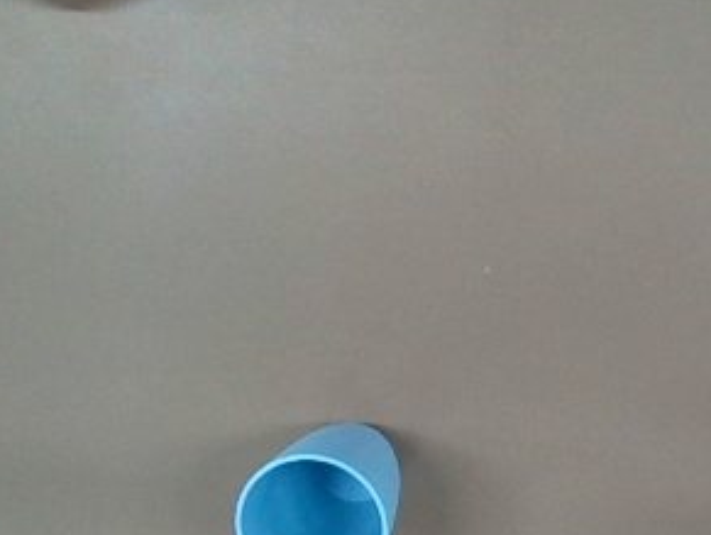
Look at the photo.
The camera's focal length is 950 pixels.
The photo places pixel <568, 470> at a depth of 22.0 in.
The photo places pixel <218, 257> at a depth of 23.1 in.
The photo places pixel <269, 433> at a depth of 23.4 in.
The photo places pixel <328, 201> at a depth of 22.4 in.
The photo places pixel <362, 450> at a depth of 20.5 in.
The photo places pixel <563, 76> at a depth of 21.0 in.
